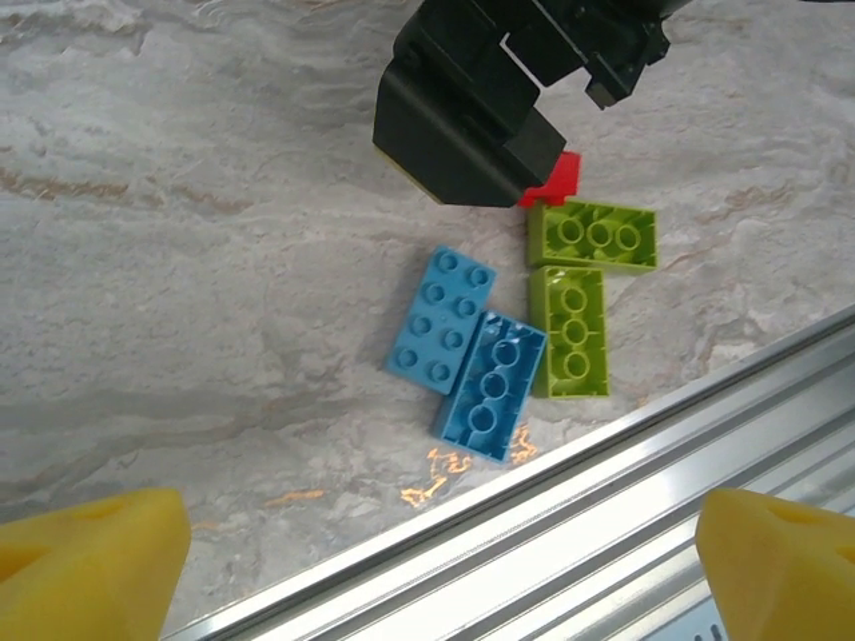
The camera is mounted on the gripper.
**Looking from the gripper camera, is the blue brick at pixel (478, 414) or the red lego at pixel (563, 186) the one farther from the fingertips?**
the red lego

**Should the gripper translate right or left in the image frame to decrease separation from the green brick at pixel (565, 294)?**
right

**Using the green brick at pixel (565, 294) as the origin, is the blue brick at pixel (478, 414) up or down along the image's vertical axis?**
down

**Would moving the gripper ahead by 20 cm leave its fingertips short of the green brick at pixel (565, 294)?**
no

